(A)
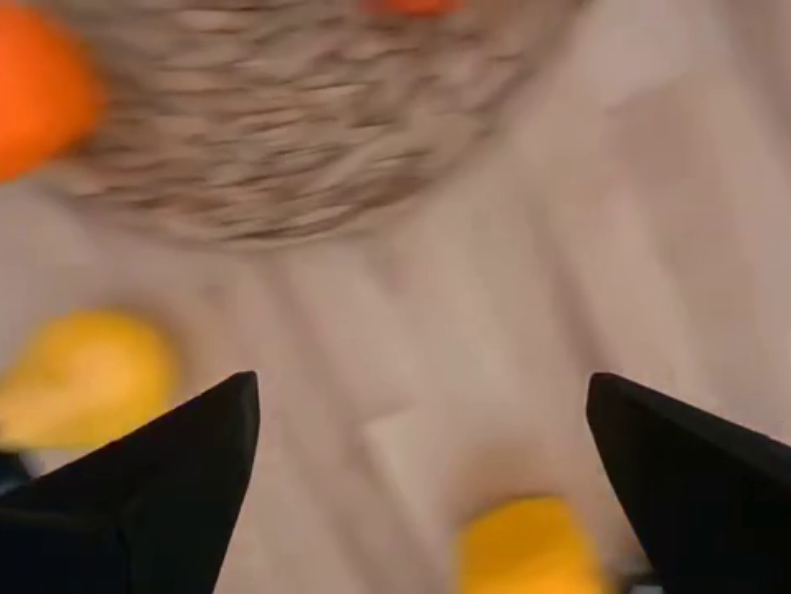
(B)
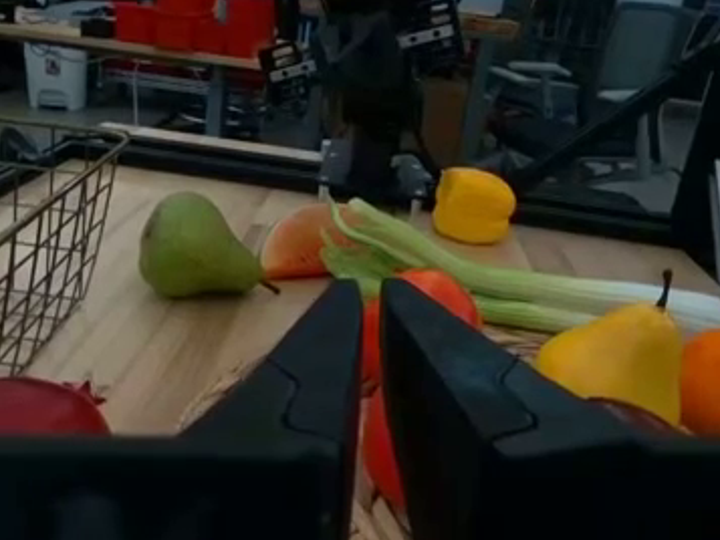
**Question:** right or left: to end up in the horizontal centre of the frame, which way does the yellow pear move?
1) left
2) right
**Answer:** 1) left

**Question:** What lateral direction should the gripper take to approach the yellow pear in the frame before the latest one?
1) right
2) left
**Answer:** 2) left

